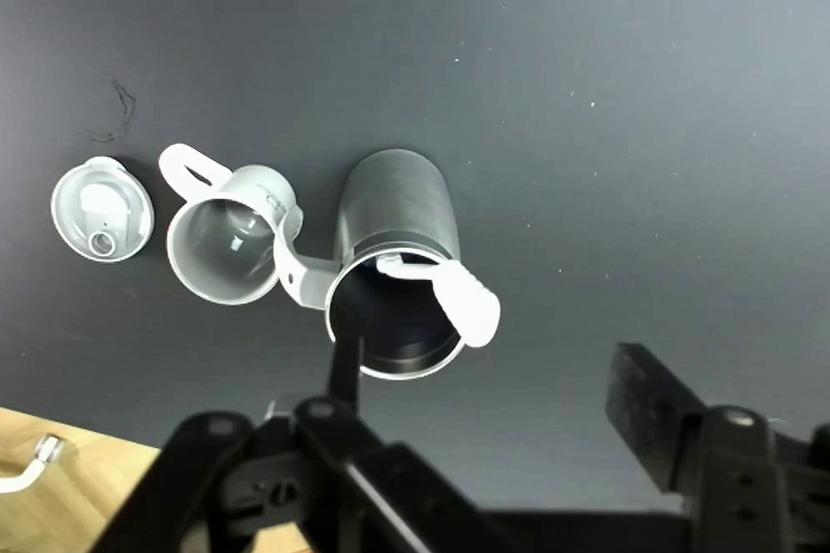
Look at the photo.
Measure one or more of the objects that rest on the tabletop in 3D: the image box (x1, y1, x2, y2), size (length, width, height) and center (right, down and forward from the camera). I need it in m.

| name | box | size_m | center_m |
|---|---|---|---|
| white plastic lid | [51, 157, 153, 263] | [0.085, 0.083, 0.018] | [-0.278, -0.059, 0.538] |

